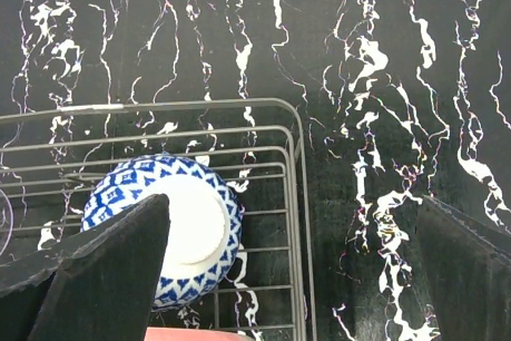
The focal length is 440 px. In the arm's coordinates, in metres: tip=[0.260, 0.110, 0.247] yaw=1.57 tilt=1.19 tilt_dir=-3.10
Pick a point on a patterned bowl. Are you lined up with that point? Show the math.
Patterned bowl: pixel (205, 210)
Spot straight below the gripper: (325, 258)
Error right in the image ≈ -0.073 m
Error up in the image ≈ 0.025 m
Image right, in the arm's axes = (cos(yaw), sin(yaw)) = (cos(1.57), sin(1.57)) = (0.001, 1.000)
Image up, in the arm's axes = (-sin(yaw), cos(yaw)) = (-1.000, 0.001)
Move = error right * image right + error up * image up = -0.073 * (0.001, 1.000) + 0.025 * (-1.000, 0.001) = (-0.025, -0.073) m
Goal = tip + move = (0.260, 0.110) + (-0.025, -0.073) = (0.235, 0.037) m
Length of the move = sqrt((-0.025)^2 + (-0.073)^2) = 0.077 m
Lined up (within 0.02 m)? 0.077 >= 0.02, so no
